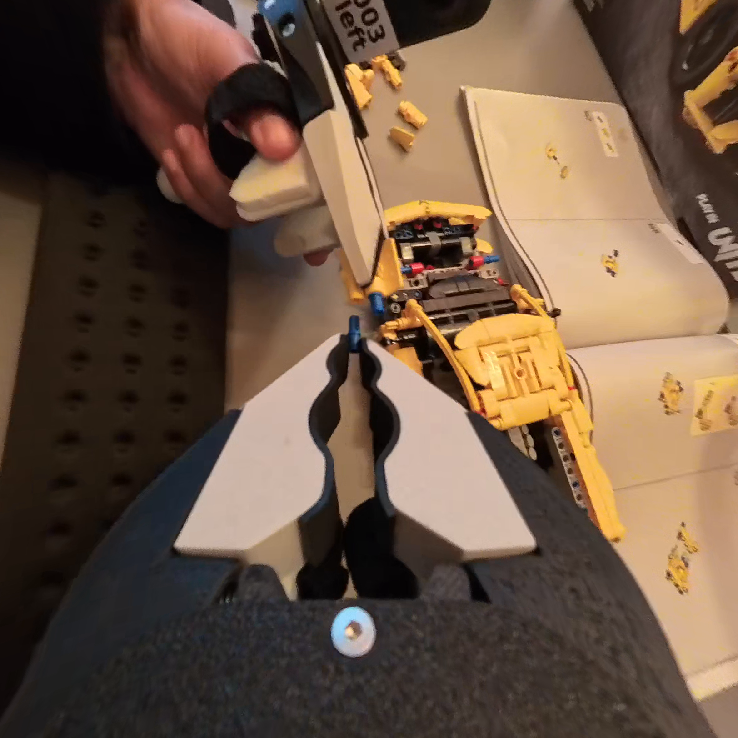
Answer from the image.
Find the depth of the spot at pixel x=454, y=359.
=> 203 millimetres.
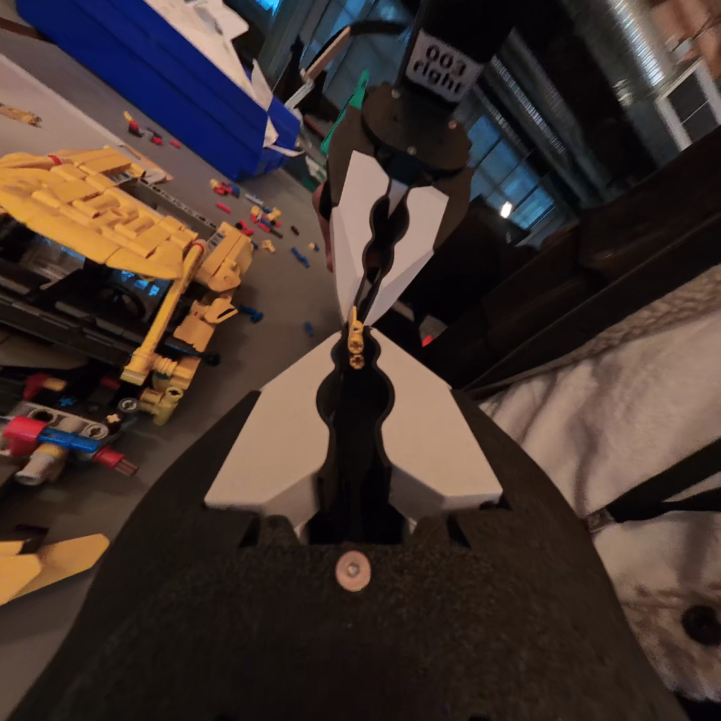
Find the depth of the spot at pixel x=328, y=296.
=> 394 millimetres.
